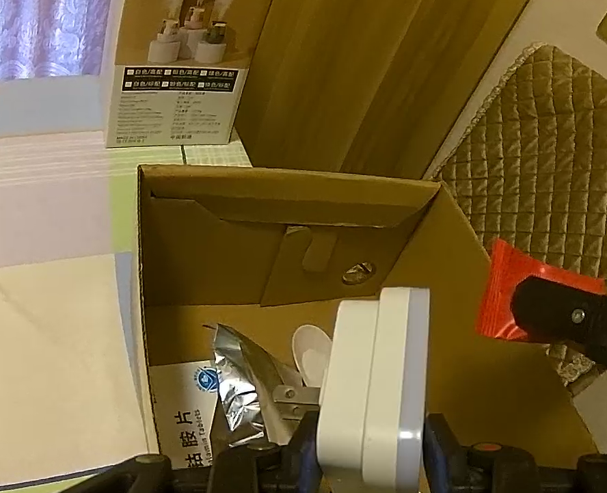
> Quick one: the spot at pixel (234,373) or the spot at pixel (315,381), which is farther out from the camera?
spot at pixel (315,381)
> How far away does the spot at pixel (101,182) sit from the point where this was shot (centimetres)? Round it.
45
> Is the spot at pixel (163,225) farther from the camera than the spot at pixel (106,192)?
no
